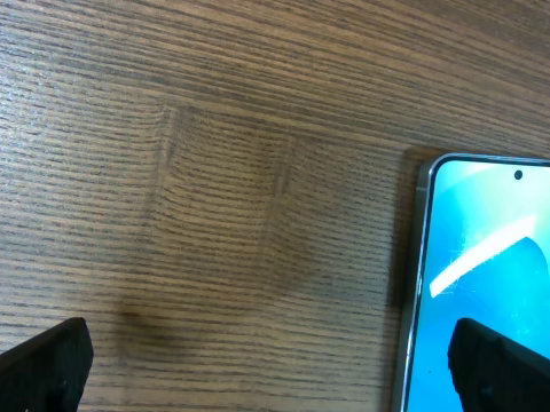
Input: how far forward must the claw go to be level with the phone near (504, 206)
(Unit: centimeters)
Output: 4.8
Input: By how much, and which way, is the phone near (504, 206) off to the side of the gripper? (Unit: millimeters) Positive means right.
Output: 83
